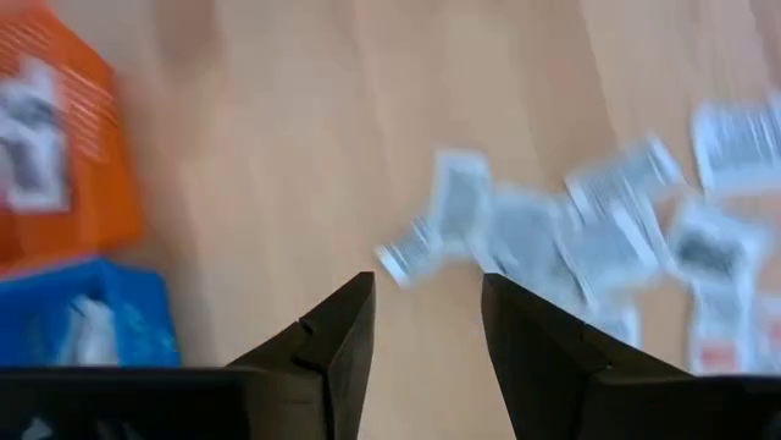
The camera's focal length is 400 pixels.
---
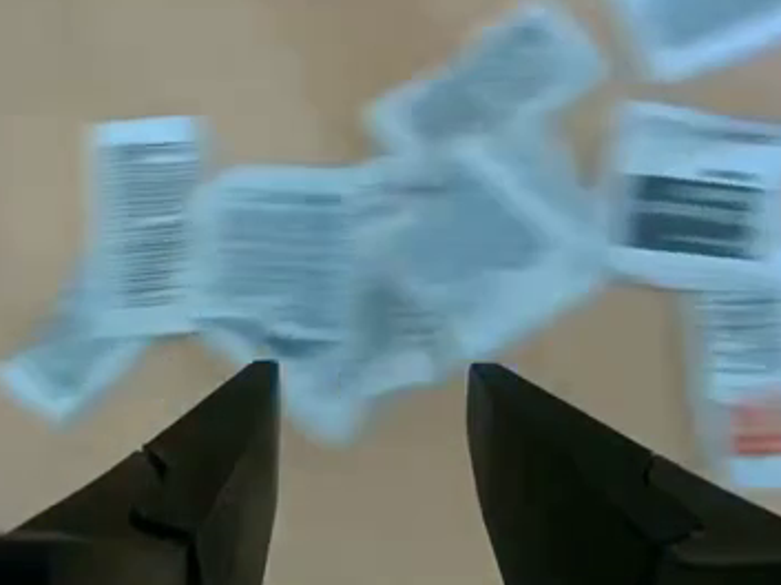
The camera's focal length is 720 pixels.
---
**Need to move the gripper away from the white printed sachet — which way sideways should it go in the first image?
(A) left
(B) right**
(A)

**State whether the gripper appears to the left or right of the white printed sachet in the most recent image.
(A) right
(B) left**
(B)

